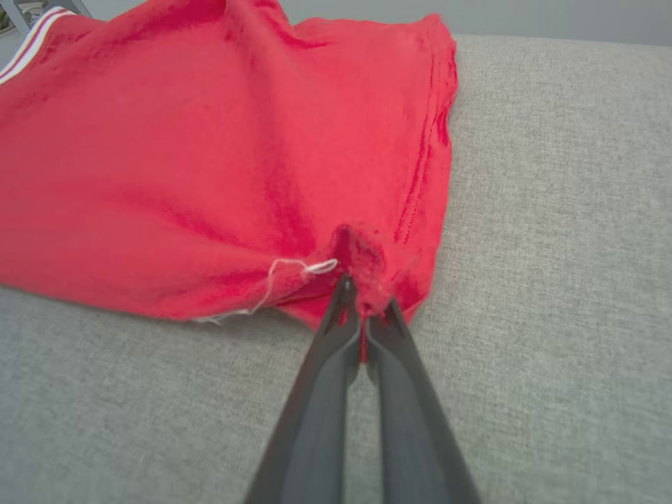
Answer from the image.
> How far is the surface at column 400, row 114 from where the picture was taken?
Estimated at 0.179 m.
> How far is the surface at column 35, row 138 from where the picture was taken?
Estimated at 0.221 m.
> How far is the surface at column 462, row 155 from where the picture was taken?
Estimated at 0.172 m.
> How far is the surface at column 66, row 219 from where the picture was taken?
Estimated at 0.176 m.
> How far is the surface at column 260, row 204 from where the picture was taken?
Estimated at 0.157 m.
> How far is the surface at column 484, row 31 from where the picture was taken?
Estimated at 0.398 m.
> How far is the surface at column 586, row 382 from where the picture was taken?
About 0.112 m from the camera.
> Between the surface at column 66, row 219 and the surface at column 484, row 31, what's the distance?
The distance is about 0.459 m.
